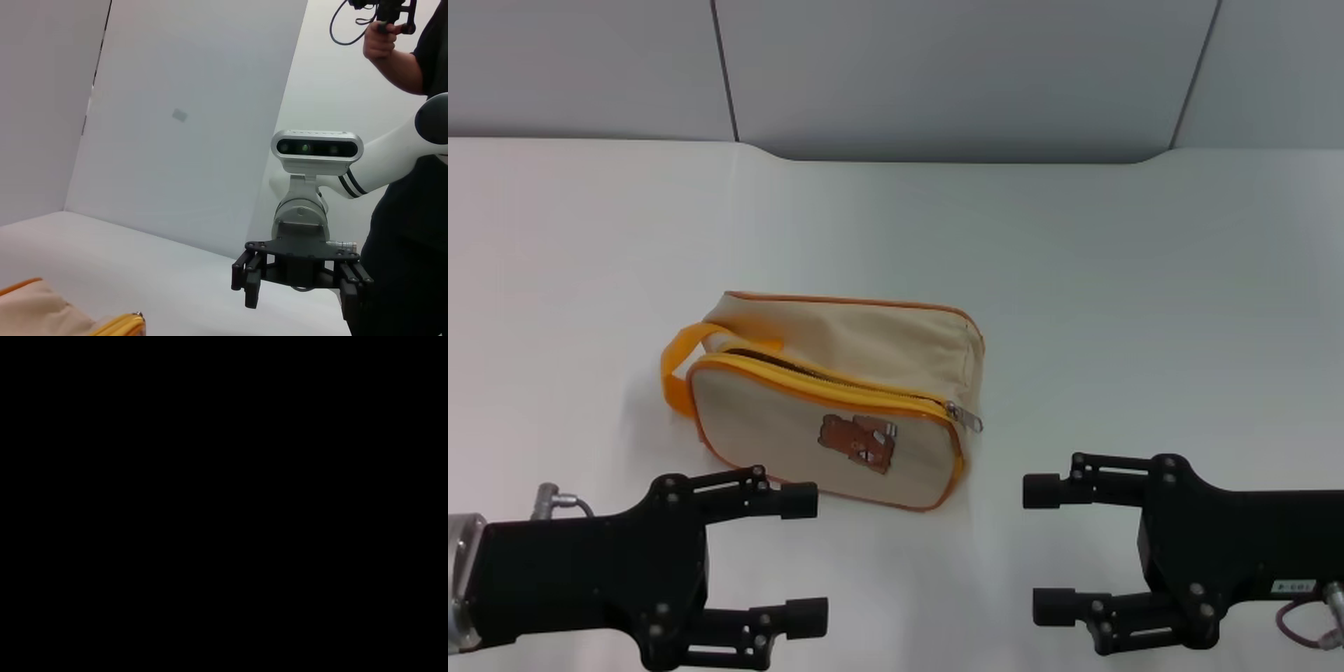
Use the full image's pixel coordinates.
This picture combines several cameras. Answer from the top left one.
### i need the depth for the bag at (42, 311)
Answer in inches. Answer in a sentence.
The camera is separated from the bag at (42, 311) by 17.1 in.

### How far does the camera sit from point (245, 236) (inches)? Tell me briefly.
From the lens, point (245, 236) is about 35.8 in away.

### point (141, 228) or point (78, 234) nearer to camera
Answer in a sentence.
Comparing point (141, 228) and point (78, 234), the smaller distance from the camera belongs to point (78, 234).

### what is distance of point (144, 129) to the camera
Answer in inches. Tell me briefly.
Looking through the camera, point (144, 129) is about 36.4 in away.

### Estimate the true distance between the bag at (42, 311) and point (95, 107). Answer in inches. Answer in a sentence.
In the real scene, the bag at (42, 311) and point (95, 107) are separated by 22.8 in, point to point.

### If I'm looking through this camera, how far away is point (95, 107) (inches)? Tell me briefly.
The z-distance from the camera to point (95, 107) is 36.8 in.

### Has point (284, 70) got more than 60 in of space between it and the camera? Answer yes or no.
No.

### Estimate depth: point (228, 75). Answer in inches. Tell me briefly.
The distance between the lens and point (228, 75) is 35.4 in.

